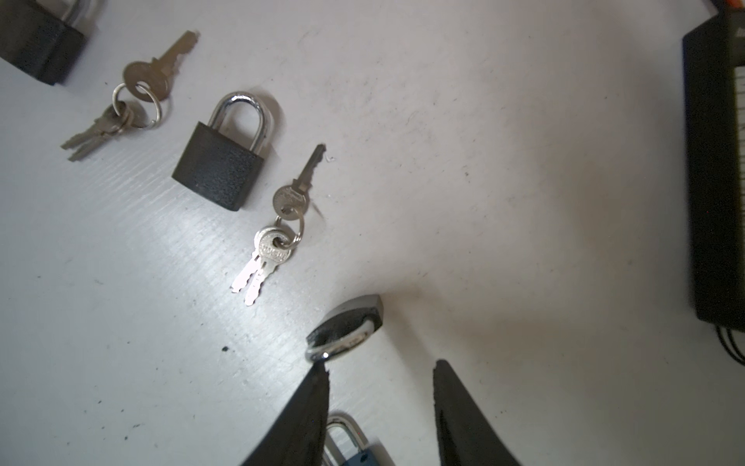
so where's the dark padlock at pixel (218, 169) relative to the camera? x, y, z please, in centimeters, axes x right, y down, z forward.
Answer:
(-7.6, -2.5, 12.1)
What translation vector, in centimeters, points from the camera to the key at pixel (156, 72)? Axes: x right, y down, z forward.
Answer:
(-11.0, -7.0, 12.7)
